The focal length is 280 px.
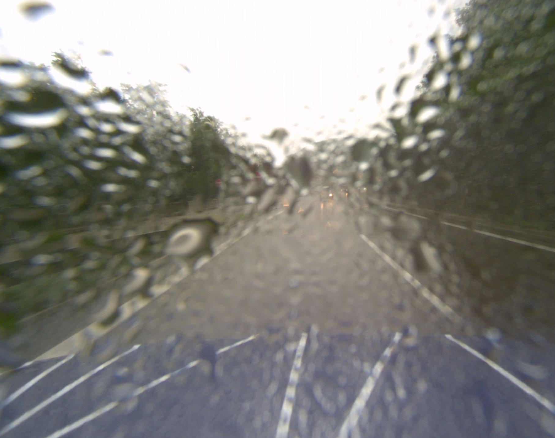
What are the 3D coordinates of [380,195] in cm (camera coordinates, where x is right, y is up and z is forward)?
(1319, 298, 3414)

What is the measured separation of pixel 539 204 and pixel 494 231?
59.9 inches

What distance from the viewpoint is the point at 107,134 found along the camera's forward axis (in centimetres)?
2315

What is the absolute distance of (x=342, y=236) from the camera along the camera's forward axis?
9.44 metres

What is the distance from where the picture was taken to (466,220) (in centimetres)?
1161

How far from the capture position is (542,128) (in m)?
8.49

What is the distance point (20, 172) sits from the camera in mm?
16856

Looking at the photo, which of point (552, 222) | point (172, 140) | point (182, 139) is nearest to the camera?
point (552, 222)

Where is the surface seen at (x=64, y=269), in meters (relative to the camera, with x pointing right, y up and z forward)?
(-3.19, -0.74, 4.71)

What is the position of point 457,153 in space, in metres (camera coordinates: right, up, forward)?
(9.97, 3.61, 14.19)

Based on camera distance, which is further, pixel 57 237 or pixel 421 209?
pixel 421 209

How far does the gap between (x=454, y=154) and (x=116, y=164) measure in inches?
946

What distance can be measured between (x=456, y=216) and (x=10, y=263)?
54.3 feet

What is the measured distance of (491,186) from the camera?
10543mm

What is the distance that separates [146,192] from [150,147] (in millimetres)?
14770

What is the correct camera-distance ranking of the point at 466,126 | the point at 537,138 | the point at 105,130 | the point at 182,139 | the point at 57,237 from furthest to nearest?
the point at 182,139 → the point at 105,130 → the point at 466,126 → the point at 57,237 → the point at 537,138

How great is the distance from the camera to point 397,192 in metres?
25.3

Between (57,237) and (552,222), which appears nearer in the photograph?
(552,222)

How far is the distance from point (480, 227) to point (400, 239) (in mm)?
4010

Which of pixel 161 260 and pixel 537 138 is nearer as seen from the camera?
pixel 161 260

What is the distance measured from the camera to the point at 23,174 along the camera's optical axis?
55.4ft

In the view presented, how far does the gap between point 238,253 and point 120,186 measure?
838 inches

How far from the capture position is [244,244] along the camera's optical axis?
896cm
